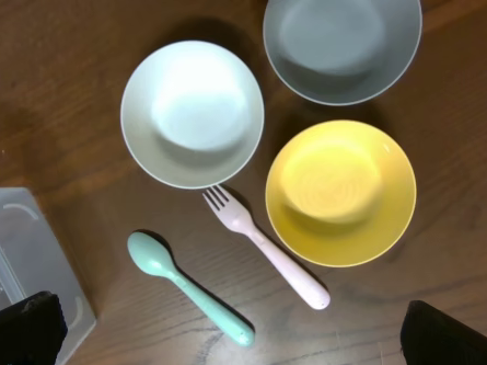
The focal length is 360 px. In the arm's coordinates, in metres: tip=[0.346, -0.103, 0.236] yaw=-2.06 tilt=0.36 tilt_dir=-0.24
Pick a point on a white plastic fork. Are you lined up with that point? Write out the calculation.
White plastic fork: pixel (229, 209)
Where the gripper would land: (253, 213)
Gap right in the image ≈ -0.022 m
Gap up in the image ≈ 0.004 m
Image right, in the arm's axes = (cos(yaw), sin(yaw)) = (cos(-2.06), sin(-2.06)) = (-0.470, -0.883)
Image up, in the arm's axes = (-sin(yaw), cos(yaw)) = (0.883, -0.470)
Move = gap right * image right + gap up * image up = -0.022 * (-0.470, -0.883) + 0.004 * (0.883, -0.470) = (0.014, 0.018) m
Target = tip + move = (0.346, -0.103) + (0.014, 0.018) = (0.360, -0.085) m
Length of the move = sqrt(0.014^2 + 0.018^2) = 0.023 m
Lined up (within 0.02 m)? 0.023 >= 0.02, so no
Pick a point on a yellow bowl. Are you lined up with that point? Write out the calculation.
Yellow bowl: pixel (341, 180)
Where the gripper would land: (253, 213)
Gap right in the image ≈ 0.081 m
Gap up in the image ≈ 0.033 m
Image right, in the arm's axes = (cos(yaw), sin(yaw)) = (cos(-2.06), sin(-2.06)) = (-0.470, -0.883)
Image up, in the arm's axes = (-sin(yaw), cos(yaw)) = (0.883, -0.470)
Move = gap right * image right + gap up * image up = 0.081 * (-0.470, -0.883) + 0.033 * (0.883, -0.470) = (-0.009, -0.087) m
Target = tip + move = (0.346, -0.103) + (-0.009, -0.087) = (0.337, -0.190) m
Length of the move = sqrt((-0.009)^2 + (-0.087)^2) = 0.087 m
Lined up (within 0.02 m)? 0.087 >= 0.02, so no
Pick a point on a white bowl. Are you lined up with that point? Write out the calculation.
White bowl: pixel (193, 110)
Where the gripper would land: (253, 213)
Gap right in the image ≈ -0.058 m
Gap up in the image ≈ 0.097 m
Image right, in the arm's axes = (cos(yaw), sin(yaw)) = (cos(-2.06), sin(-2.06)) = (-0.470, -0.883)
Image up, in the arm's axes = (-sin(yaw), cos(yaw)) = (0.883, -0.470)
Move = gap right * image right + gap up * image up = -0.058 * (-0.470, -0.883) + 0.097 * (0.883, -0.470) = (0.113, 0.006) m
Target = tip + move = (0.346, -0.103) + (0.113, 0.006) = (0.459, -0.097) m
Length of the move = sqrt(0.113^2 + 0.006^2) = 0.113 m
Lined up (within 0.02 m)? 0.113 >= 0.02, so no
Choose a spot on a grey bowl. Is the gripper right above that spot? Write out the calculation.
Grey bowl: pixel (341, 43)
Where the gripper would land: (253, 213)
Gap right in the image ≈ 0.077 m
Gap up in the image ≈ 0.154 m
Image right, in the arm's axes = (cos(yaw), sin(yaw)) = (cos(-2.06), sin(-2.06)) = (-0.470, -0.883)
Image up, in the arm's axes = (-sin(yaw), cos(yaw)) = (0.883, -0.470)
Move = gap right * image right + gap up * image up = 0.077 * (-0.470, -0.883) + 0.154 * (0.883, -0.470) = (0.100, -0.140) m
Target = tip + move = (0.346, -0.103) + (0.100, -0.140) = (0.446, -0.243) m
Length of the move = sqrt(0.100^2 + (-0.140)^2) = 0.172 m
Lined up (within 0.02 m)? 0.172 >= 0.02, so no
